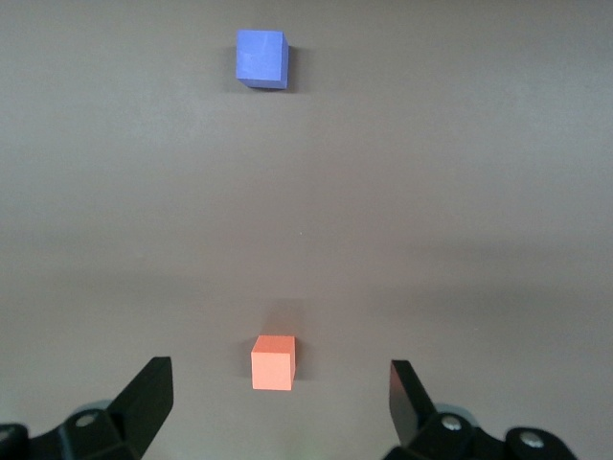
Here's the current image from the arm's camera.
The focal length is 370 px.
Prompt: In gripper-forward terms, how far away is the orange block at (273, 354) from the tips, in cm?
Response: Approx. 38.5 centimetres.

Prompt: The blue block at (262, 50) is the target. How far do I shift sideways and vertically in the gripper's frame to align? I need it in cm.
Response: Left: 4.5 centimetres and up: 25.6 centimetres.

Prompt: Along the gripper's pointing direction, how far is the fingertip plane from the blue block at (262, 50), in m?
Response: Approx. 0.344 metres.

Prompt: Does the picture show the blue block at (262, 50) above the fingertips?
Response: Yes.

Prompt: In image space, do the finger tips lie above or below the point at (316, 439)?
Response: Above.

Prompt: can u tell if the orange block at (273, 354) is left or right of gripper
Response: Left.

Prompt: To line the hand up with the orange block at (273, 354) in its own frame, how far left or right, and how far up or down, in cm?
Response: Left: 4.0 centimetres and down: 17.3 centimetres.

